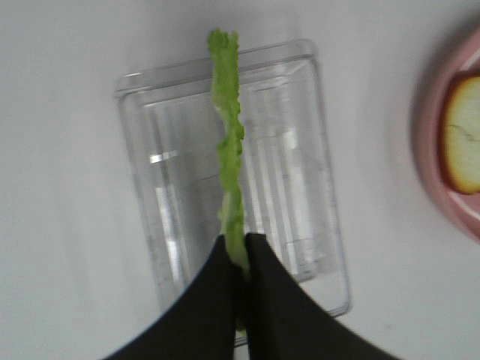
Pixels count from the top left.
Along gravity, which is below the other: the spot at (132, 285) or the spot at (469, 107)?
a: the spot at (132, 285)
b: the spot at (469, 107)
a: the spot at (132, 285)

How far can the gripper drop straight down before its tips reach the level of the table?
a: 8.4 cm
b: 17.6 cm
b: 17.6 cm

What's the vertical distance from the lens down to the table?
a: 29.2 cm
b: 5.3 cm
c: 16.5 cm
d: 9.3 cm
a: 29.2 cm

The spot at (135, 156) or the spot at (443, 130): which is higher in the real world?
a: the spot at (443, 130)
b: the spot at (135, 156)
a: the spot at (443, 130)

